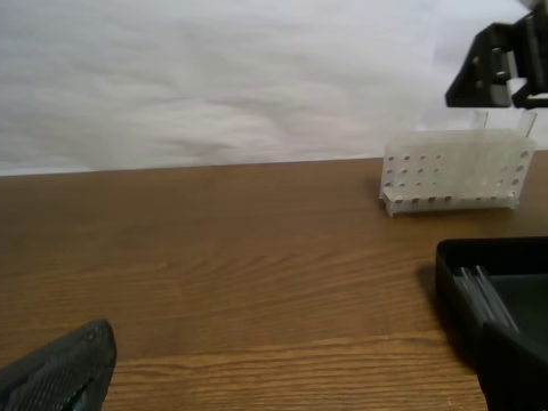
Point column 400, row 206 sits 18.8 inches from the camera.
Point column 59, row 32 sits 20.9 inches from the camera.
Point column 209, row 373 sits 11.3 inches from the camera.
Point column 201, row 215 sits 19.5 inches from the camera.
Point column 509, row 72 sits 11.8 inches from the camera.
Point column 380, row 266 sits 15.3 inches from the camera.
